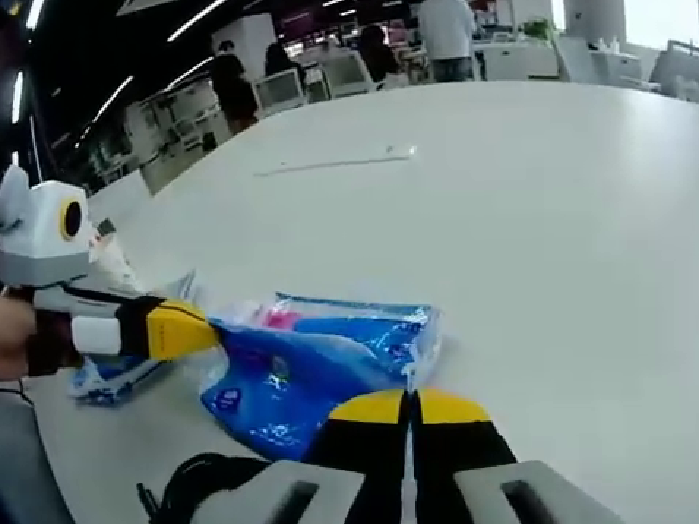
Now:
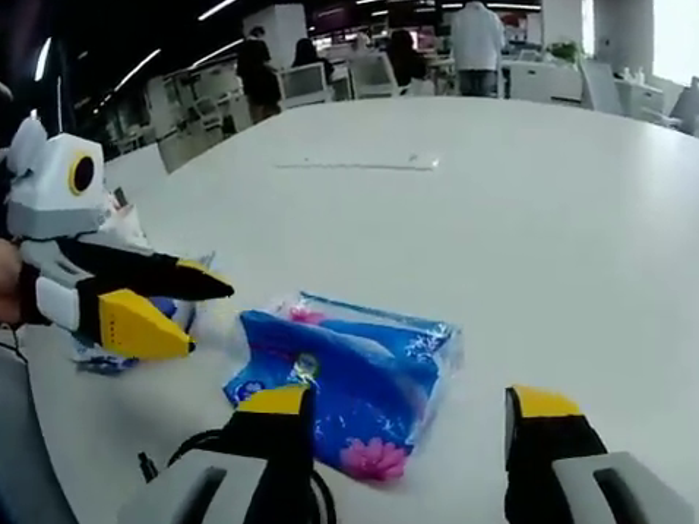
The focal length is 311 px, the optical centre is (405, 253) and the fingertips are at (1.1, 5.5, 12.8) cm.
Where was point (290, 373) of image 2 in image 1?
[266, 377]
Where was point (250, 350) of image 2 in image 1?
[228, 359]
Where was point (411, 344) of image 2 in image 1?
[385, 334]
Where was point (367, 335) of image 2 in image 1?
[337, 331]
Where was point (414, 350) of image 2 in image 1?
[386, 340]
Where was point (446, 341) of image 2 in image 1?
[424, 326]
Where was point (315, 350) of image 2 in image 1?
[283, 353]
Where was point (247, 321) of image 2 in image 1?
[223, 331]
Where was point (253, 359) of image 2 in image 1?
[231, 367]
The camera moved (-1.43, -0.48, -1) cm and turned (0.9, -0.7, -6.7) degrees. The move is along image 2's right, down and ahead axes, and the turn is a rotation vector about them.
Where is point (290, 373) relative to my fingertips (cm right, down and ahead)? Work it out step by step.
Same point in image 1: (266, 377)
Lens distortion: too large to triangulate
Depth by eye ≈ 17.1 cm
Right of the camera ≈ -7.1 cm
Down from the camera ≈ 7.4 cm
From the fingertips = (right, down, depth) − fingertips = (-7.1, 7.4, 17.1) − (1.1, 5.5, 12.8) = (-8.2, 1.9, 4.3) cm
Between the fingers? no
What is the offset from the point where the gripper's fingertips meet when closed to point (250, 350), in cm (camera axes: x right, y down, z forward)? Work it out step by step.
Same point in image 1: (228, 359)
Lens distortion: too large to triangulate
Depth by eye ≈ 18.0 cm
Right of the camera ≈ -10.3 cm
Down from the camera ≈ 6.4 cm
From the fingertips = (right, down, depth) − fingertips = (-10.3, 6.4, 18.0) − (1.1, 5.5, 12.8) = (-11.4, 0.9, 5.2) cm
Between the fingers? no
